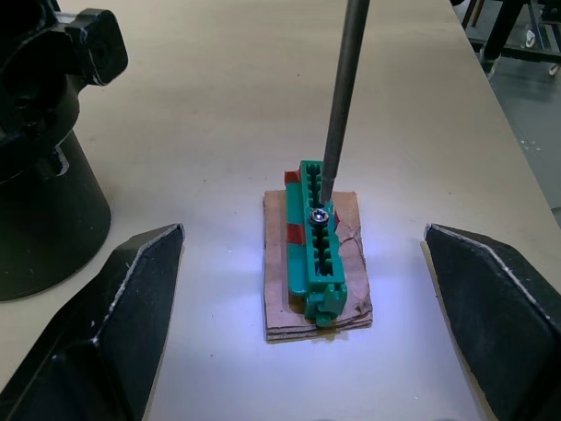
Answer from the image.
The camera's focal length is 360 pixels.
**Question:** From point x=256, y=151, how far is the small green-and-brown block at x=316, y=247?
**Answer:** Around 2.2 in.

**Question:** Depth-wise, which is further back, the small green-and-brown block at x=316, y=247 or point x=256, y=151?
**Answer:** Point x=256, y=151 is farther.

**Question:** For this image, determine the depth of point x=286, y=197.
**Answer:** I'd say 4.6 in.

**Question:** Need the farther of point x=298, y=397 and point x=508, y=223 from the camera.
**Answer:** That's point x=508, y=223.

**Question:** How far is point x=179, y=274 from where the picture was taken?
**Answer:** About 4.0 in.

